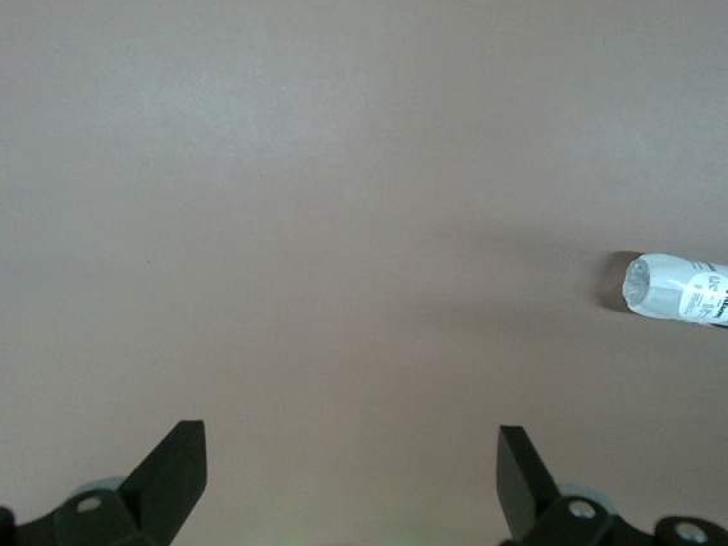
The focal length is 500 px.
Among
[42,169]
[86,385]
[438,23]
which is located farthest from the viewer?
[86,385]

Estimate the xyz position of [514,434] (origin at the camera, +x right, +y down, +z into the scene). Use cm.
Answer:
(4.4, 4.7, 14.2)

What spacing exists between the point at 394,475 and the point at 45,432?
48.0cm

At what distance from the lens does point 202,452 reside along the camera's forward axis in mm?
152

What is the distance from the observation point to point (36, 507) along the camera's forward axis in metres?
0.716

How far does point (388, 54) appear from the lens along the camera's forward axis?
1.855 ft

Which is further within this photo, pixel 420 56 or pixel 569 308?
pixel 569 308

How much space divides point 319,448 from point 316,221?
12.10 inches

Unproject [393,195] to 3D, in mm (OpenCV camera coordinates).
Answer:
(36, -95, 600)

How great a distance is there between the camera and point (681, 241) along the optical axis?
1.950 feet

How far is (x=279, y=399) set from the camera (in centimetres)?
66.4

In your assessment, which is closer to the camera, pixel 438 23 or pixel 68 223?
pixel 438 23

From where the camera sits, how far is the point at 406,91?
57.3 centimetres

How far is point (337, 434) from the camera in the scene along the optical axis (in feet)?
2.203

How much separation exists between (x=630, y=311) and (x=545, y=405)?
0.538ft

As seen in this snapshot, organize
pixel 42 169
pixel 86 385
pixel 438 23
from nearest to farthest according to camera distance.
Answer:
pixel 438 23 < pixel 42 169 < pixel 86 385

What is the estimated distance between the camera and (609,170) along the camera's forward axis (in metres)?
0.581

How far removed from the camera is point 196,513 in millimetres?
708

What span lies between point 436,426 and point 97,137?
1.836ft

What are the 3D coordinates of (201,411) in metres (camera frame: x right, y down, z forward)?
(-0.217, 0.185, 0.673)

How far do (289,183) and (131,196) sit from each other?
0.197 metres

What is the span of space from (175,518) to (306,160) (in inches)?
19.93

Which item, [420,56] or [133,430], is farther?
[133,430]
